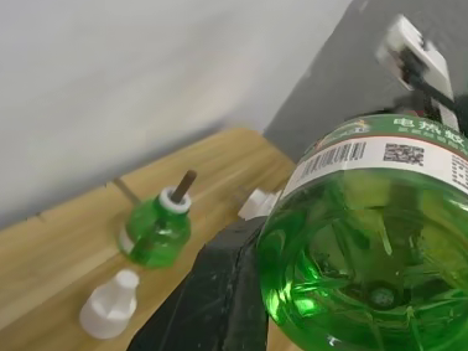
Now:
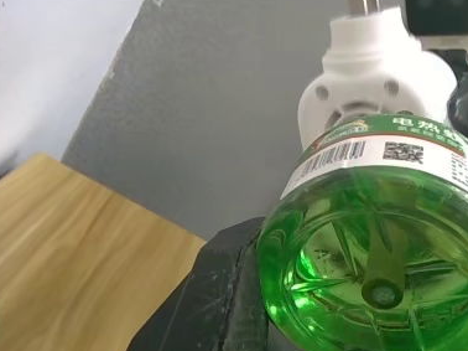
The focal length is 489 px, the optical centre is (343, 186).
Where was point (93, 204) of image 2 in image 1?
[280, 171]
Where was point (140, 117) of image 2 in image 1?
[329, 113]
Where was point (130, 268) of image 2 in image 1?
hidden
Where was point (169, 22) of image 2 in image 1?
[368, 26]
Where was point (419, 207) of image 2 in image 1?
moved
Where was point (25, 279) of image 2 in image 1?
[217, 214]
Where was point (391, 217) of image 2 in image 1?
moved
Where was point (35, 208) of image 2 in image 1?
[233, 164]
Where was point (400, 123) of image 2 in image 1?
on the gripper
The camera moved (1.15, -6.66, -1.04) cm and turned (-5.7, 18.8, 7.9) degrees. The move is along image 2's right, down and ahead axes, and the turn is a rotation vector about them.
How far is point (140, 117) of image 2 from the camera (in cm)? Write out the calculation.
In image 1: (329, 113)
Lens distortion: small
With the camera's turn undone = (329, 113) rotated by (5.7, -18.8, -7.9) degrees = (144, 70)
Shift in y = 70 - 117 = -47 px
Pixels from centre = 70 - 186 = -116 px
Depth = (focal length * move down - pixels from centre * move ahead) / shift = (489 * (-6.66) - (-116) * (-1.04)) / (-47) = (-3256.74 - 120.64) / (-47) = -3377.38 / (-47) = 71.9 cm
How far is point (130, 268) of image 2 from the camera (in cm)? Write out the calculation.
In image 1: hidden, so can't triangulate
Depth by eye: about 47.3 cm
